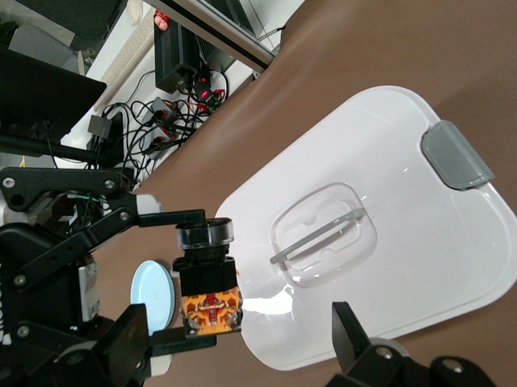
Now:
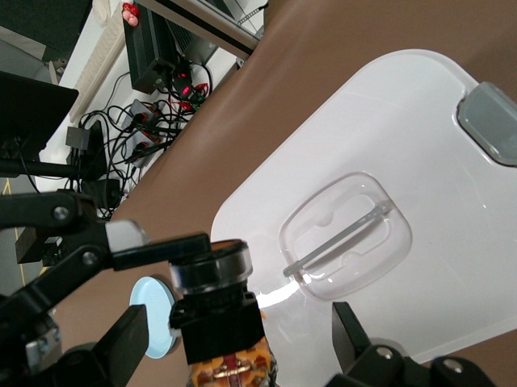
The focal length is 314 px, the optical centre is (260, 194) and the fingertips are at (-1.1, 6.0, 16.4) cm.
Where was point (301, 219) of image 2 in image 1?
[291, 218]
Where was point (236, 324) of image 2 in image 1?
[217, 273]
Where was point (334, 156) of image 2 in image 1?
[322, 167]
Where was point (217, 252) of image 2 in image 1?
[210, 222]
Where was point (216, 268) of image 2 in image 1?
[208, 233]
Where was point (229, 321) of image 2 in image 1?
[212, 270]
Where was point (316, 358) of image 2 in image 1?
[290, 335]
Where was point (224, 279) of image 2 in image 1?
[212, 241]
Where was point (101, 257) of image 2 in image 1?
[132, 217]
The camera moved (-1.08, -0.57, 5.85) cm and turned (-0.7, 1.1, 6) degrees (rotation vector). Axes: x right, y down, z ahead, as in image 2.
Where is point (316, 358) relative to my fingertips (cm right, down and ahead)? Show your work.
Match in image 1: (290, 335)
Lens distortion: small
Corrected for the turn = (290, 335) rotated by (0.7, -1.1, -6) degrees = (298, 327)
Parallax in y = 327 - 358 = -31 px
Pixels from centre = 327 - 194 = 133 px
Depth = (focal length * move down - pixels from centre * move ahead) / parallax = (314 * (-0.57) - 133 * 5.85) / (-31) = (-178.98 - 778.05) / (-31) = -957.03 / (-31) = 30.9 cm
Right of the camera ~ 5.6 cm
Down from the camera ~ 16.3 cm
Offset = (right, down, depth) - fingertips = (5.6, 16.3, 30.9) - (-1.1, 6.0, 16.4) = (6.7, 10.3, 14.5) cm
Is that point where the fingertips would close? no
